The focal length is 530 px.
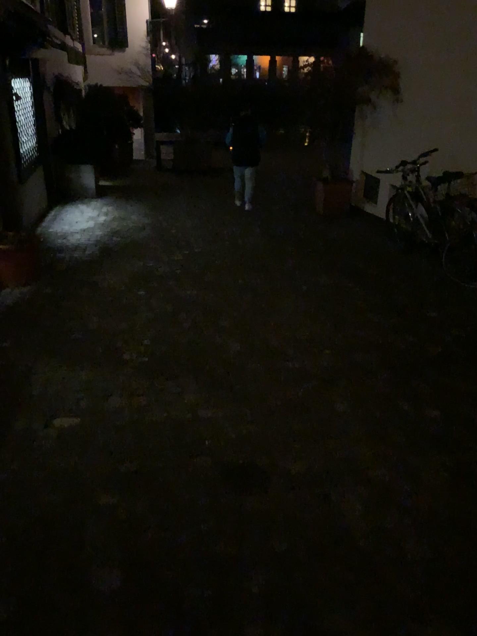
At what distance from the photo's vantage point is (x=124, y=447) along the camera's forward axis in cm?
225

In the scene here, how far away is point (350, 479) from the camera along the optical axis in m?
2.09

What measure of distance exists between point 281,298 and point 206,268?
102cm

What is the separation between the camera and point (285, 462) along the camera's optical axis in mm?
2189

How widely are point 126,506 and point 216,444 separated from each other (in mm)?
516

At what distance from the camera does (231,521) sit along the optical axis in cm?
185

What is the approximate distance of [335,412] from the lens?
259 cm

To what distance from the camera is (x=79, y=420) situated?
2447 mm

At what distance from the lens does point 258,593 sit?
5.16 feet

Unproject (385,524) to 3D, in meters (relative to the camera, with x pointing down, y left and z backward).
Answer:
(0.75, -0.52, -1.87)

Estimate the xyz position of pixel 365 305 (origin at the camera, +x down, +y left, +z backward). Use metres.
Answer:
(-0.04, -1.01, -4.20)

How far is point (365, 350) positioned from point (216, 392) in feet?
3.67

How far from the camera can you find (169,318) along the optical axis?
12.3ft

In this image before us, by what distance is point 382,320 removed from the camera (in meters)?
3.89

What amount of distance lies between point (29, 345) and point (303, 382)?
5.53 feet

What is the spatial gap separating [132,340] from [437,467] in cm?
196

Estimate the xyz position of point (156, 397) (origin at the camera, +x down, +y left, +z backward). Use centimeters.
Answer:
(44, 41, -267)
